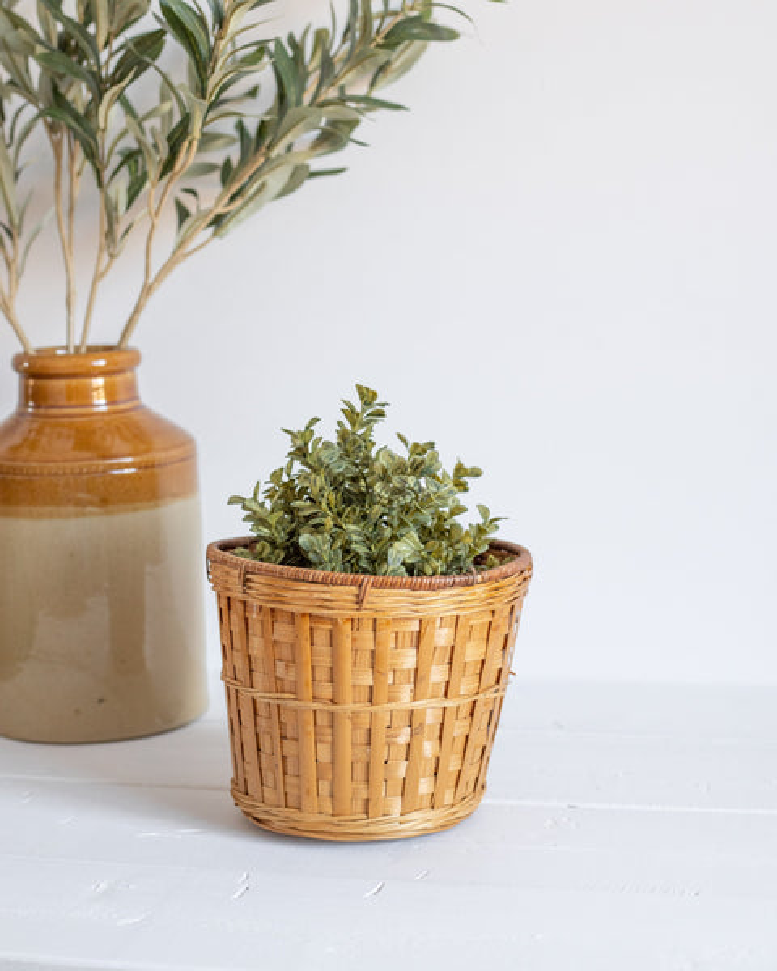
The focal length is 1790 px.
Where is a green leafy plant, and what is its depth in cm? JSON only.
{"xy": [366, 505], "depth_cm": 98.9}
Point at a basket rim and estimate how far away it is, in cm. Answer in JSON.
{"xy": [369, 578], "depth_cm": 94.0}
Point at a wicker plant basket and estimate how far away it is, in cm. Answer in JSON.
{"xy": [363, 693], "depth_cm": 95.3}
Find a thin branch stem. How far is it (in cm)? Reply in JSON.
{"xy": [63, 240], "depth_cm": 121.2}
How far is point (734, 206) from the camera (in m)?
1.219
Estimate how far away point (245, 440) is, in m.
1.306
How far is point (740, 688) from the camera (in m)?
1.270
